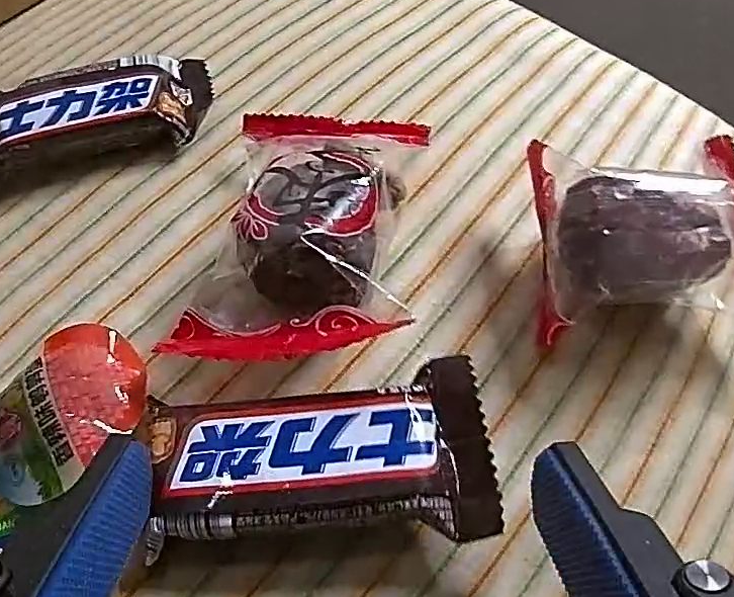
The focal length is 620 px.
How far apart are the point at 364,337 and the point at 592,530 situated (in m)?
0.062

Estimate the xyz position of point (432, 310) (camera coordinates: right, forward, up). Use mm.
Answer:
(17, 163, -3)

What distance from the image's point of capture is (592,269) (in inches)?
5.68

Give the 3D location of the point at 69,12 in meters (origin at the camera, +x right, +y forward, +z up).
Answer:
(-0.129, 0.229, 0.125)

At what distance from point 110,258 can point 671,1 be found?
51.3 cm

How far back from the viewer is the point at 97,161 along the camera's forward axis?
0.183m

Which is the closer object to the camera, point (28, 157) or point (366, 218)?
point (366, 218)

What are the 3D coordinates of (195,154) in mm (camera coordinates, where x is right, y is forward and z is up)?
(-53, 186, 45)

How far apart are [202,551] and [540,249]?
0.397ft

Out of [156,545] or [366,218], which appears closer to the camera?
[156,545]

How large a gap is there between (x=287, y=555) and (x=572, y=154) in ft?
0.496

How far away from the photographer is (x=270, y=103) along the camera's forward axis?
0.655ft

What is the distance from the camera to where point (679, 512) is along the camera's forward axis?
0.444 ft

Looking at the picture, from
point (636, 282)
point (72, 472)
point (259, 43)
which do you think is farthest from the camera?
point (259, 43)

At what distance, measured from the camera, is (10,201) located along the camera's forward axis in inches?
6.78

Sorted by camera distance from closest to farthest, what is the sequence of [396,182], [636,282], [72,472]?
[72,472] < [636,282] < [396,182]

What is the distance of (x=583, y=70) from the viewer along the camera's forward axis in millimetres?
221

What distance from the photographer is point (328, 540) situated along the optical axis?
130 mm

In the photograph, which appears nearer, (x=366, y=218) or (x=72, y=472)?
(x=72, y=472)

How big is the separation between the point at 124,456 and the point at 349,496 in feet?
0.143

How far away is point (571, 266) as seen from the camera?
5.78 inches

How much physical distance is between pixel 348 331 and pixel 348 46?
0.434ft

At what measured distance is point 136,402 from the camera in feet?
0.426
